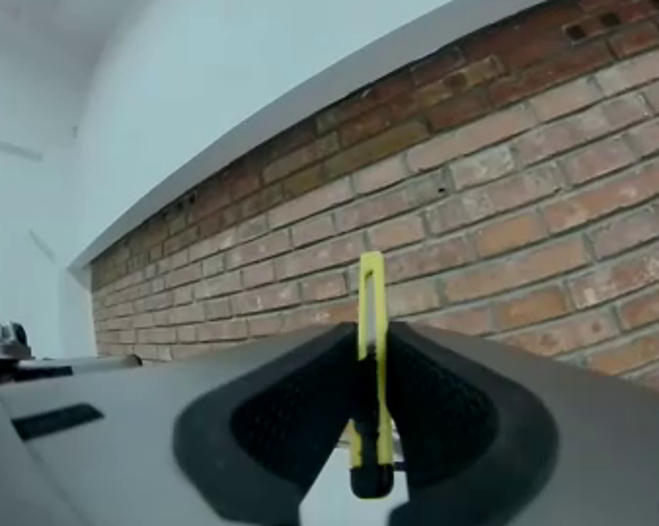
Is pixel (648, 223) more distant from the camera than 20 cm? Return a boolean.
true
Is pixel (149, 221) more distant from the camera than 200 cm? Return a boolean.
false
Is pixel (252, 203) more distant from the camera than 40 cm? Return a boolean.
true
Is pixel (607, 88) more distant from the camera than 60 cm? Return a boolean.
false
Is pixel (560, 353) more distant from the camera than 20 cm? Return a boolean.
true
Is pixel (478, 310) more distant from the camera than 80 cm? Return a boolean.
false
